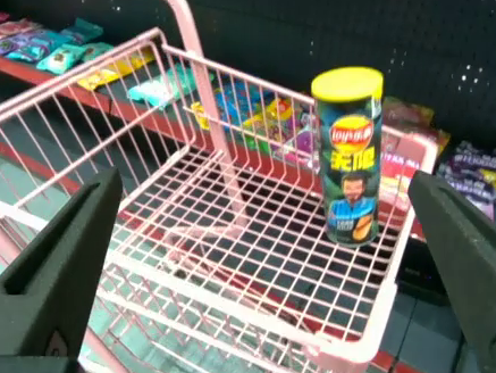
* **the can longest dimension:** 8 inches
